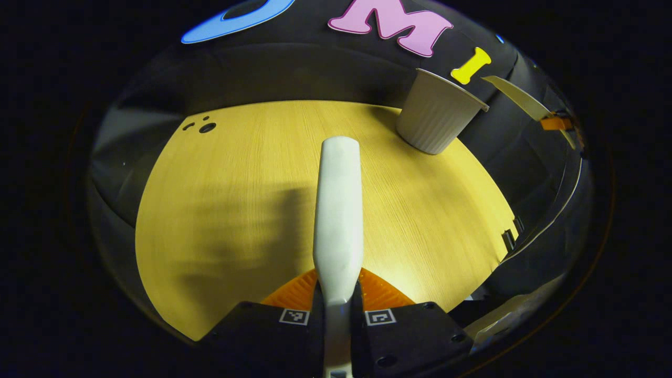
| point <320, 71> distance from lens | 36.3 centimeters. |
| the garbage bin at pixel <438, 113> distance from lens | 32.4 centimeters. |
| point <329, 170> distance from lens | 14.1 centimeters. |
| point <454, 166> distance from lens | 45.2 centimeters. |
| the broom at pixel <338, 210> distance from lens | 12.3 centimeters. |
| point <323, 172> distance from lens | 14.2 centimeters. |
